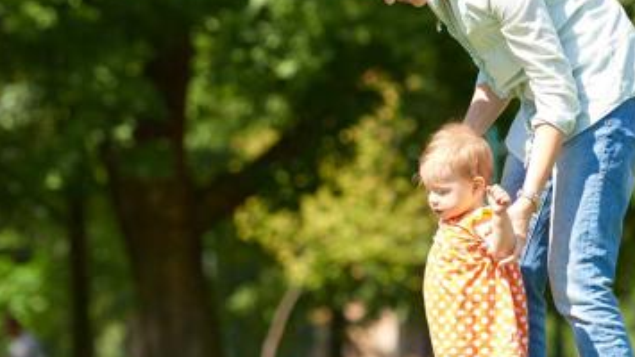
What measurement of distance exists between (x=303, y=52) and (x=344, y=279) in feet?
43.5

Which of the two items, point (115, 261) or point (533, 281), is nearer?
point (533, 281)

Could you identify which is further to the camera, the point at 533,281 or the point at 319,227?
the point at 319,227

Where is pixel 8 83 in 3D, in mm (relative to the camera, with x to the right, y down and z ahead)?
(-3490, -1080, 21419)

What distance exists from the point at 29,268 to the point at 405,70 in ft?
51.0

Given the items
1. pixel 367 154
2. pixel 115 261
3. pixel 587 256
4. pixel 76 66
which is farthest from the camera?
pixel 115 261

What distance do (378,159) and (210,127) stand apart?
14.2 feet

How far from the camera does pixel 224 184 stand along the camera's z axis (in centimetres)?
2170

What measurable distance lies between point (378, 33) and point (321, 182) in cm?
395

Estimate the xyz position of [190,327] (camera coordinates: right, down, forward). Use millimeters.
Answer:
(-1414, 1663, 21195)

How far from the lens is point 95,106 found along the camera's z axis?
19.4 m

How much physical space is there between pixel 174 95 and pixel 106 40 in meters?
2.14

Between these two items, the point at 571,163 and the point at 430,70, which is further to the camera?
the point at 430,70

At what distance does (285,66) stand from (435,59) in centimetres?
237

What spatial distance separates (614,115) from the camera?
22.3 ft

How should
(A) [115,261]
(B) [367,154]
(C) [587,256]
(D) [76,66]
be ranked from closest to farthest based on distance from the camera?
(C) [587,256] → (D) [76,66] → (B) [367,154] → (A) [115,261]

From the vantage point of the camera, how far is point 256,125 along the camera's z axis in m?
26.1

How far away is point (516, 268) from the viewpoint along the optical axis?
274 inches

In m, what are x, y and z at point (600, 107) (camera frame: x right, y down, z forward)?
(1.00, -0.25, 6.76)

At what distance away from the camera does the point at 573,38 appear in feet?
22.3

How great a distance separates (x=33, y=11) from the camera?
19.0 meters

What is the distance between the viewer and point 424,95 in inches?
858

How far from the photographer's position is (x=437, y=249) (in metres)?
6.93
